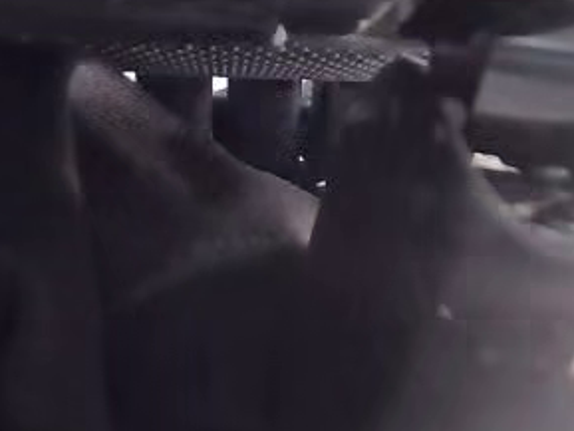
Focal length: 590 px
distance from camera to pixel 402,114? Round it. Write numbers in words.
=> six centimetres
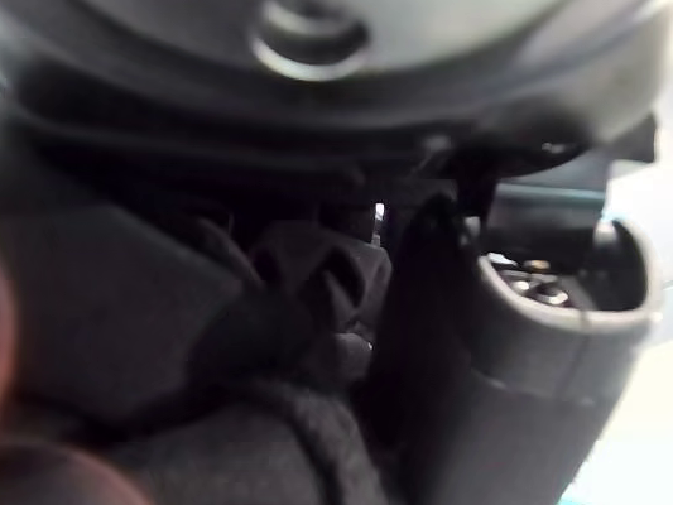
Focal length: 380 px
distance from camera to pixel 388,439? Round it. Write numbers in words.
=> seven centimetres
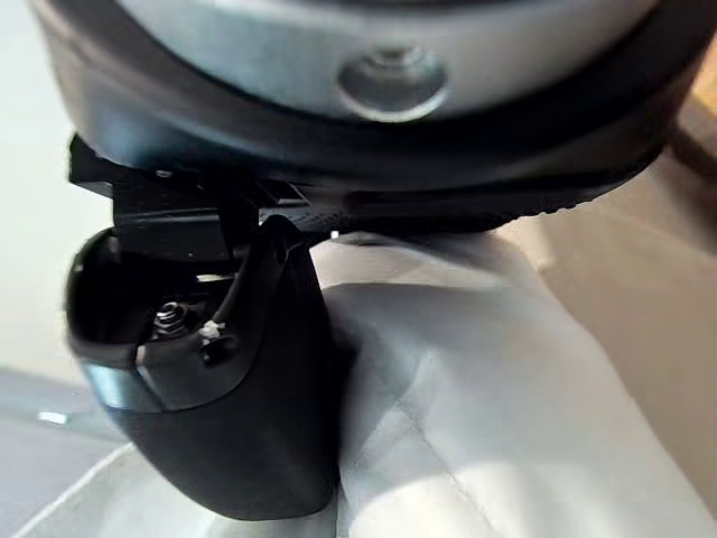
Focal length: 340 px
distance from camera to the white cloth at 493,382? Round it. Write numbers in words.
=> eight centimetres
